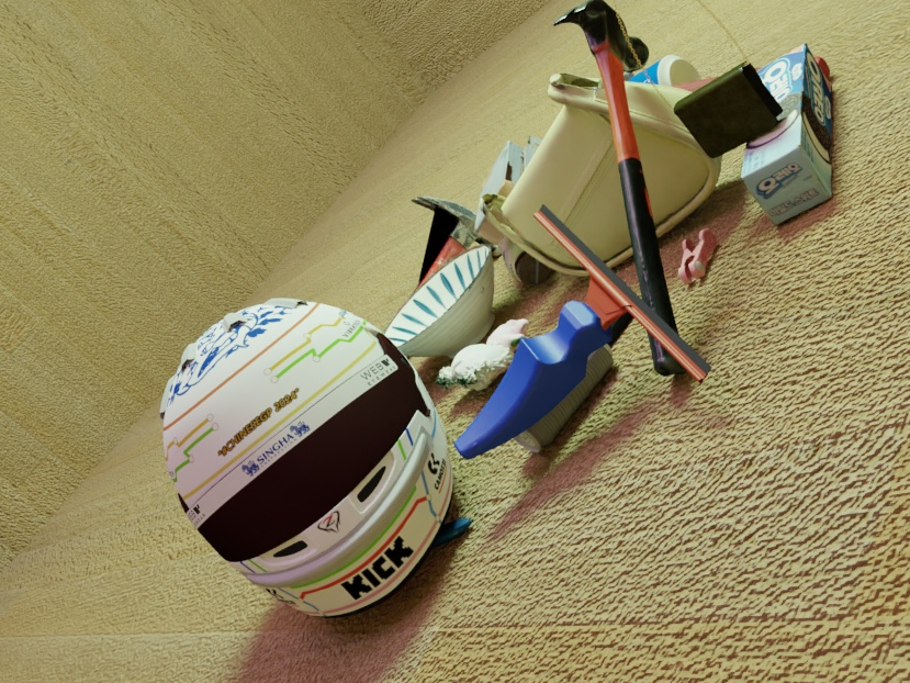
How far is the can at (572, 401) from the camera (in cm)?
84.4
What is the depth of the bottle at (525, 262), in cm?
119.5
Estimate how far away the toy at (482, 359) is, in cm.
103.9
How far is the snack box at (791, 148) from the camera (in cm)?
88.8
